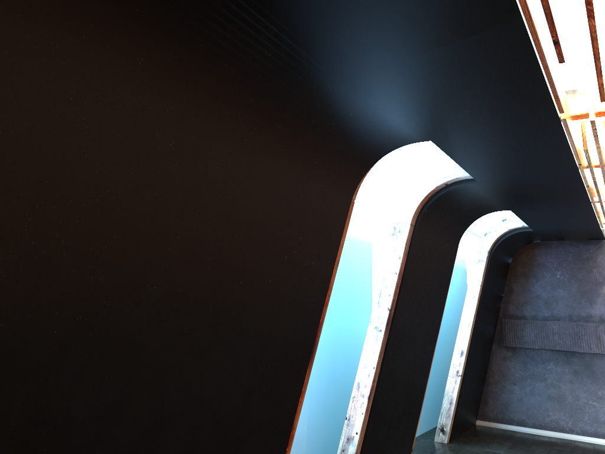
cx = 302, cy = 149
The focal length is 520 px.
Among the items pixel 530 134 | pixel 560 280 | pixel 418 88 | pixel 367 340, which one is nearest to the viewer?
pixel 418 88

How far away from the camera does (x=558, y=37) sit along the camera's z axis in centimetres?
210

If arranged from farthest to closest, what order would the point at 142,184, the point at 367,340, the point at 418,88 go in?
the point at 367,340 → the point at 418,88 → the point at 142,184

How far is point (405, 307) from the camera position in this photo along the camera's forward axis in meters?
5.31

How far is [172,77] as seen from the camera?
7.84 feet

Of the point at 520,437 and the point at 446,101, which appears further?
the point at 520,437

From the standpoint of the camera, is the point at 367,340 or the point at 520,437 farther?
the point at 520,437

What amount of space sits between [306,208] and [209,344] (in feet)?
3.56

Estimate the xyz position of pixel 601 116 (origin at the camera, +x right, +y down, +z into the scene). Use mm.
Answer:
(1939, -215, 3364)

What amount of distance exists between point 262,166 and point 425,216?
109 inches

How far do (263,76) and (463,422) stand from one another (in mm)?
7549

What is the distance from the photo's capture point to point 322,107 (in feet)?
10.3

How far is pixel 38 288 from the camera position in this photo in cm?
205

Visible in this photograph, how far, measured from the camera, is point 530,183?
16.2 feet

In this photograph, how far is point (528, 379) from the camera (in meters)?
8.58

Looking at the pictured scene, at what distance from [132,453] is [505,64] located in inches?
106

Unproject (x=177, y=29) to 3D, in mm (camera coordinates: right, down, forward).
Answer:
(-540, -516, 2240)

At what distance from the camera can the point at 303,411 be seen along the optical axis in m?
5.29

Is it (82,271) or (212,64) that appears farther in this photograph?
(212,64)

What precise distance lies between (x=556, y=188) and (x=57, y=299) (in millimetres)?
4595

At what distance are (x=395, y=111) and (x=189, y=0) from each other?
1.62m

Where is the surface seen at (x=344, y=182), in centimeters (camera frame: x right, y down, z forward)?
(32, 25, 389)

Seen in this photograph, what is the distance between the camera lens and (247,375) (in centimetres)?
326
